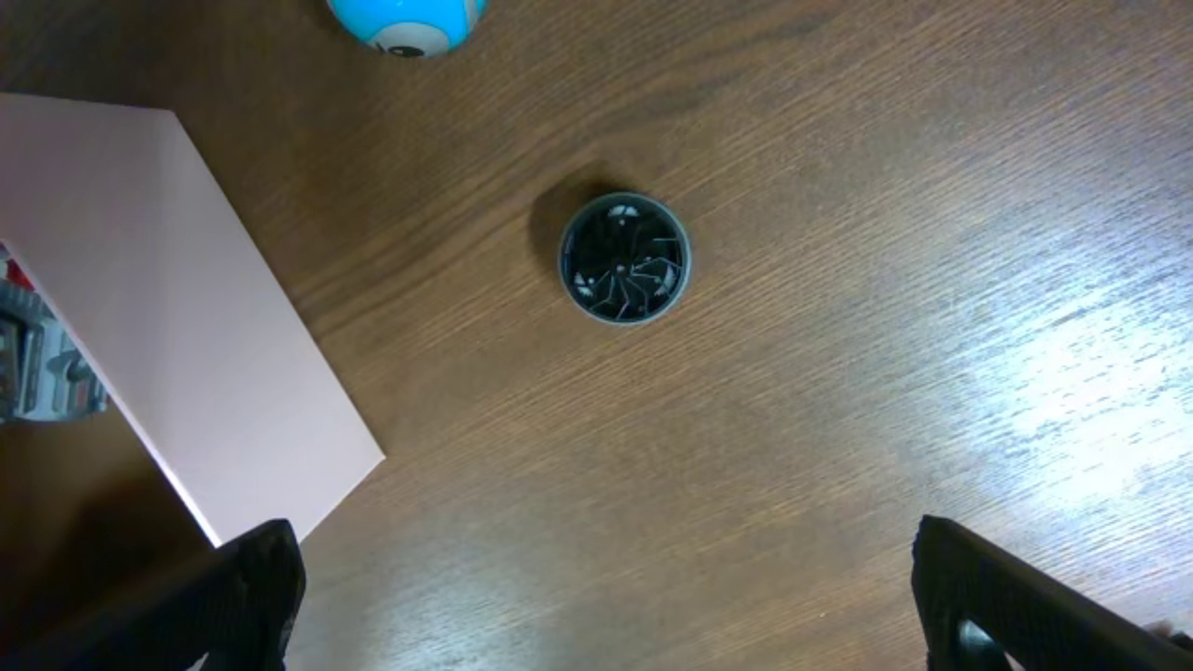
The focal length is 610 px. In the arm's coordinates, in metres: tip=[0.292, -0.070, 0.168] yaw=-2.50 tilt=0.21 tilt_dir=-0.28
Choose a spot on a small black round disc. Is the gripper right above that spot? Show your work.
Small black round disc: pixel (625, 258)
Spot straight below the gripper: (642, 321)
Error right in the picture ≈ -0.007 m
Error up in the picture ≈ 0.025 m
Picture right, in the arm's axes = (cos(yaw), sin(yaw)) = (cos(-2.50), sin(-2.50)) = (-0.801, -0.598)
Picture up, in the arm's axes = (-sin(yaw), cos(yaw)) = (0.598, -0.801)
Move = error right * picture right + error up * picture up = -0.007 * (-0.801, -0.598) + 0.025 * (0.598, -0.801) = (0.021, -0.016) m
Target = tip + move = (0.292, -0.070) + (0.021, -0.016) = (0.313, -0.086) m
Distance to move = sqrt(0.021^2 + (-0.016)^2) = 0.026 m
Lined up (within 0.02 m)? 0.026 >= 0.02, so no
